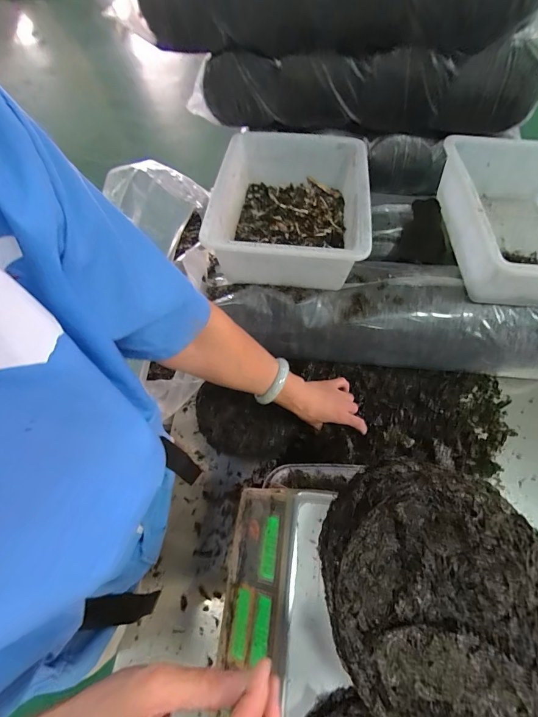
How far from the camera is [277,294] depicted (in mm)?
585

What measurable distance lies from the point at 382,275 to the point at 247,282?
8.97 inches

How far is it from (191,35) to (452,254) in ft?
2.084

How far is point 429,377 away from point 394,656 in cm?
49.2

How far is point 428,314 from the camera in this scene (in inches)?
22.51

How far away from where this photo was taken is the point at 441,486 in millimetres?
313

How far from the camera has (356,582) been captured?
0.281 metres

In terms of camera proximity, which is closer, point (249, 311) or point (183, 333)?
point (183, 333)

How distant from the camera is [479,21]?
322 millimetres

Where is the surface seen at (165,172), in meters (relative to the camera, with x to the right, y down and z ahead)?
(-0.225, -0.406, 0.742)

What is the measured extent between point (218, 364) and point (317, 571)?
23.6cm

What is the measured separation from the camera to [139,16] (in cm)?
66.1

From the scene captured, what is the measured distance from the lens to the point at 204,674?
21.6 cm

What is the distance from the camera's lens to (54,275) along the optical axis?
20.6 cm

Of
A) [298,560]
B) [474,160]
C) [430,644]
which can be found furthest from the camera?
[474,160]

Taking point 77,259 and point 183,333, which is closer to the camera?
point 77,259

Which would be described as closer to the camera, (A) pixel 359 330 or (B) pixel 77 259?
(B) pixel 77 259

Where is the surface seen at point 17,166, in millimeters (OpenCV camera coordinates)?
(-130, -99, 176)

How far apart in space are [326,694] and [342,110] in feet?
2.652

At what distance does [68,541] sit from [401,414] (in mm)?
534

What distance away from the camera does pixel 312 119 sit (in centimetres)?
66.1

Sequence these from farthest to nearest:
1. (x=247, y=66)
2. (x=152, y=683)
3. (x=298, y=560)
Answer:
(x=247, y=66) → (x=298, y=560) → (x=152, y=683)

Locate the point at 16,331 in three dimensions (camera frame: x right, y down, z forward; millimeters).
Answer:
(-139, -15, 187)
